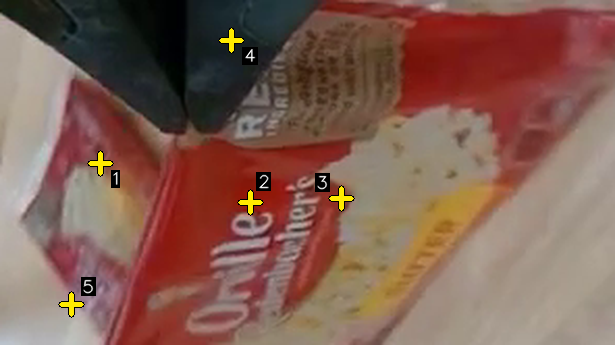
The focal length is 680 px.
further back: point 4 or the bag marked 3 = the bag marked 3
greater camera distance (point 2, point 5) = point 5
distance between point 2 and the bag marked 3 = 25 millimeters
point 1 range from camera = 306 millimeters
